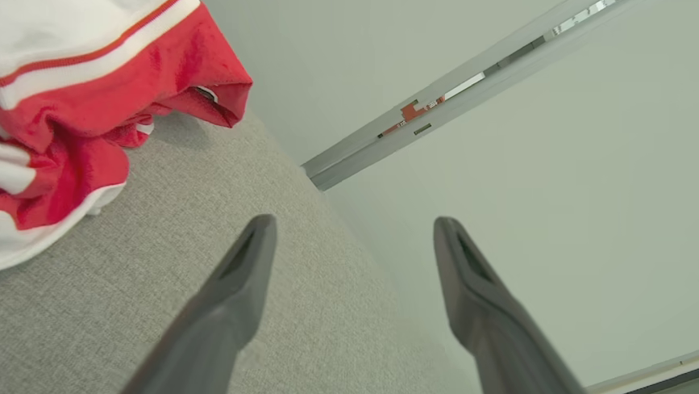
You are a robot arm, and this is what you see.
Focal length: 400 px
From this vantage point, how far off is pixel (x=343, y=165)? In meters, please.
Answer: approx. 0.804 m
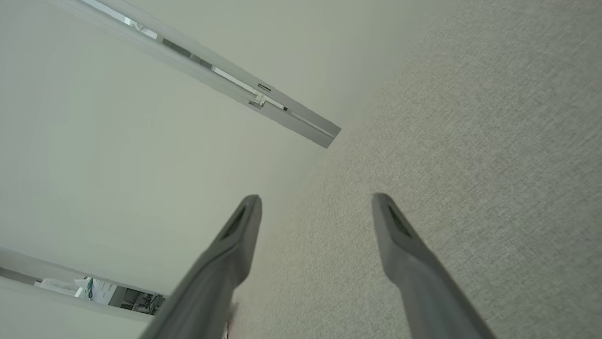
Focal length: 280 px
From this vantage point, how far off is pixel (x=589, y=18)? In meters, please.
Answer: approx. 0.165 m
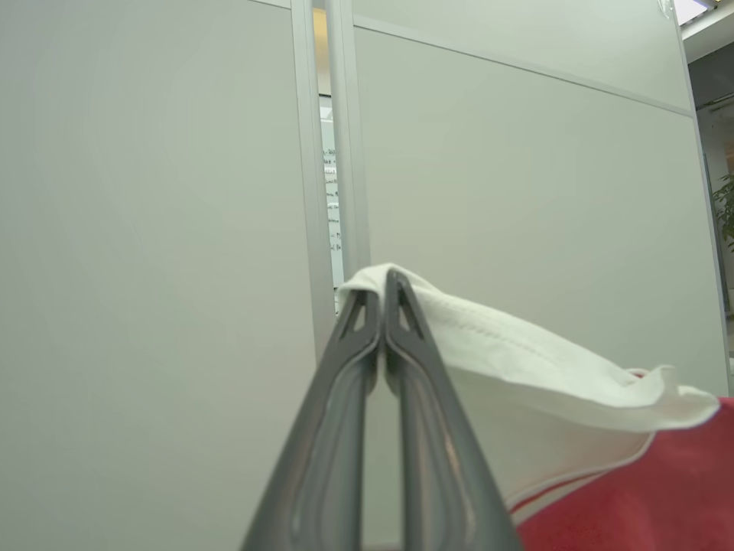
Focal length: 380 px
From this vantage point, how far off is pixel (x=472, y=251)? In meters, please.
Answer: approx. 0.590 m
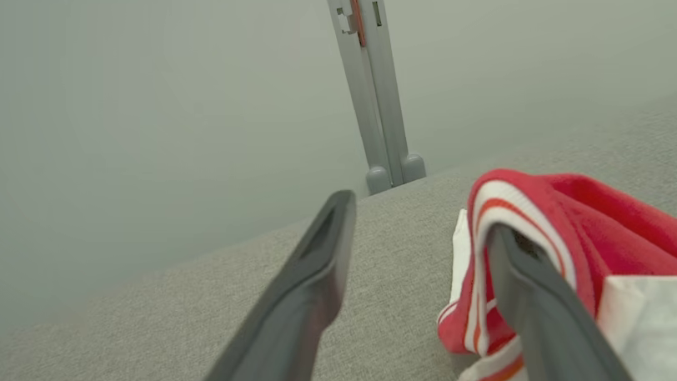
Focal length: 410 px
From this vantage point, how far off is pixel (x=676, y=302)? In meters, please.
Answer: approx. 0.105 m
